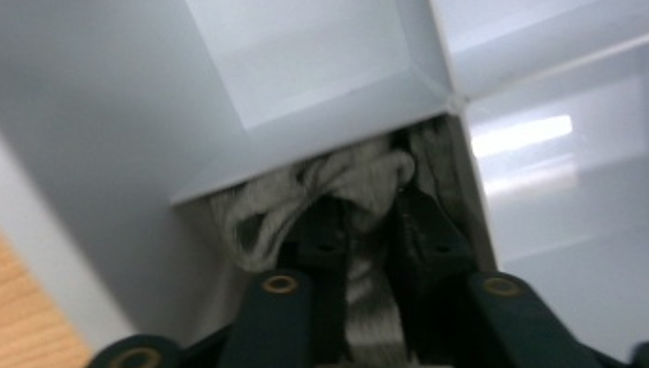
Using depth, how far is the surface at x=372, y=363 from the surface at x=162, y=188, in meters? 0.066
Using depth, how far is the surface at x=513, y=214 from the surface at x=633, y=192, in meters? 0.047
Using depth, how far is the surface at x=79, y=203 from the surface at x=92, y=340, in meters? 0.027
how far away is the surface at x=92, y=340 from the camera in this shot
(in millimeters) 77
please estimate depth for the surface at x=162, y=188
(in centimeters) 9.9
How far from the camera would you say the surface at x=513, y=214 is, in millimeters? 167
